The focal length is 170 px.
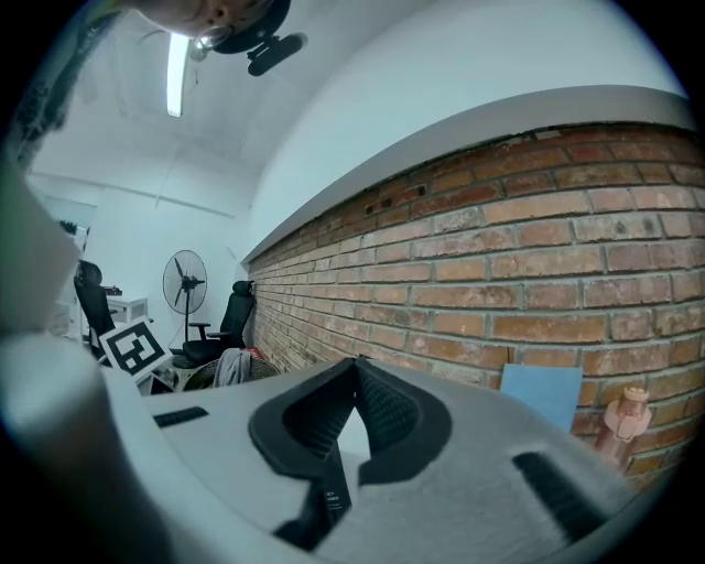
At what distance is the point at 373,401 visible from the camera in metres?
0.08

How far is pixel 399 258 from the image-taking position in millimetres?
442

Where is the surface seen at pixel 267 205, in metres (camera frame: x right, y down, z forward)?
(-0.743, -0.627, 1.258)

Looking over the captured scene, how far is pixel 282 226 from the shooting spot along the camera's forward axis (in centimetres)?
87.9

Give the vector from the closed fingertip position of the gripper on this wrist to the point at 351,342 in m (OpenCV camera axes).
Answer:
(0.000, 0.154, 0.415)

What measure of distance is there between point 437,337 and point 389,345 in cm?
13.4

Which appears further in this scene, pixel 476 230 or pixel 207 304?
pixel 207 304

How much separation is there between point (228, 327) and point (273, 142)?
250.3cm

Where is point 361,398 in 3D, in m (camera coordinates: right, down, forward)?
(0.005, 0.078, 0.094)

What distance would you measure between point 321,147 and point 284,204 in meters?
0.37

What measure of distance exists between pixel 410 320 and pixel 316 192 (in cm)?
53.9

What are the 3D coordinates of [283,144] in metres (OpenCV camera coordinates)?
(-0.789, -1.502, 1.480)

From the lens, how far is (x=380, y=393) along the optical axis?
3.10 inches

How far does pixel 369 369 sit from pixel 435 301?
1.024ft

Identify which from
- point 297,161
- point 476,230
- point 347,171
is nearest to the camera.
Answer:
point 476,230

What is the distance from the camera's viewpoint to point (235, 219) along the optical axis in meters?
2.20

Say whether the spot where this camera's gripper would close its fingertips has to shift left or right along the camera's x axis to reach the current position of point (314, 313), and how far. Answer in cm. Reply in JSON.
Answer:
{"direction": "left", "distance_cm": 16.7}

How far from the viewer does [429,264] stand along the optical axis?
1.233 ft

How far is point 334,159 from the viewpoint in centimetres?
52.3

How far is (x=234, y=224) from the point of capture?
86.14 inches

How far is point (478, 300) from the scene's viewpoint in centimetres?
28.4

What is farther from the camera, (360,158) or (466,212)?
(360,158)

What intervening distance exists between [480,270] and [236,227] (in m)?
2.95

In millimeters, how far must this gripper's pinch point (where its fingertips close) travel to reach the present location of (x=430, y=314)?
309

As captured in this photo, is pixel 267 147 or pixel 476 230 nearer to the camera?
pixel 476 230

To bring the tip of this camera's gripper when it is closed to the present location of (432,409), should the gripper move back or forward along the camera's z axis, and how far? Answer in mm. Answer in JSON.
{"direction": "back", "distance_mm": 54}

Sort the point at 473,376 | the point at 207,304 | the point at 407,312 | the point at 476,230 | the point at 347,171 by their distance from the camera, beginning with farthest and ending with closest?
the point at 207,304 > the point at 347,171 > the point at 407,312 > the point at 476,230 > the point at 473,376
